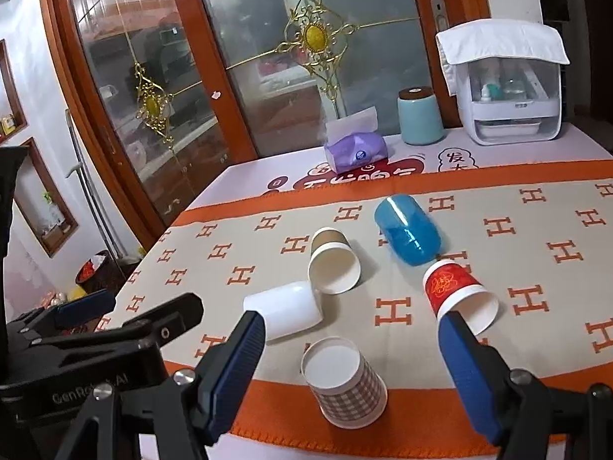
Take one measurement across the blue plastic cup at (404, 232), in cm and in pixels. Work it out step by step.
True span ≈ 6.9 cm
Edges: (388, 243), (429, 216)
Span in the image = sqrt((429 - 388)^2 + (243 - 216)^2) = 49 px
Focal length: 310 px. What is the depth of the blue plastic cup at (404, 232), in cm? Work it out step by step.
Depth = focal length * true span / span in the image = 310 * 6.9 / 49 = 43.7 cm
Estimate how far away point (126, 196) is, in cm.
115.6
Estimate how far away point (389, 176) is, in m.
0.653
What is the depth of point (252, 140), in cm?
95.3
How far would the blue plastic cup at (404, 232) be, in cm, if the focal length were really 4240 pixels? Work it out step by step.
Depth = focal length * true span / span in the image = 4240 * 6.9 / 49 = 597.1 cm
